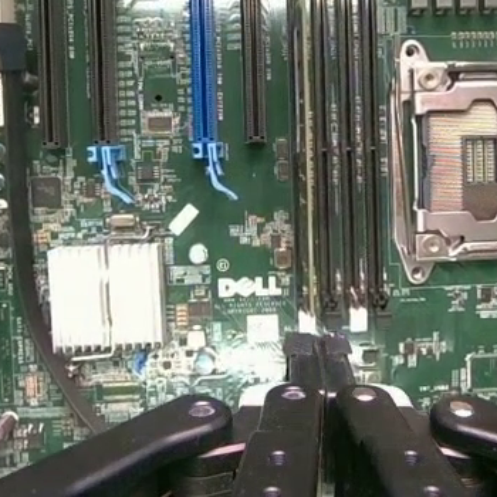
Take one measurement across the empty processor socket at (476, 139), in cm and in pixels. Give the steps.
Real span ≈ 8.3 cm
Opposite edges: (473, 62), (483, 258)
Span in pixels = sqrt((483 - 473)^2 + (258 - 62)^2) = 196 px
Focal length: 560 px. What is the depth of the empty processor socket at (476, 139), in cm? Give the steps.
Distance = focal length * real span / span in pixels = 560 * 8.3 / 196 = 23.7 cm
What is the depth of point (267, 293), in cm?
23.5
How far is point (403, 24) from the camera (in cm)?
23.7
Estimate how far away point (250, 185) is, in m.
0.234
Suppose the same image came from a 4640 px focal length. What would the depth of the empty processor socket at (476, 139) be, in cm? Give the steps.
Distance = focal length * real span / span in pixels = 4640 * 8.3 / 196 = 196.5 cm
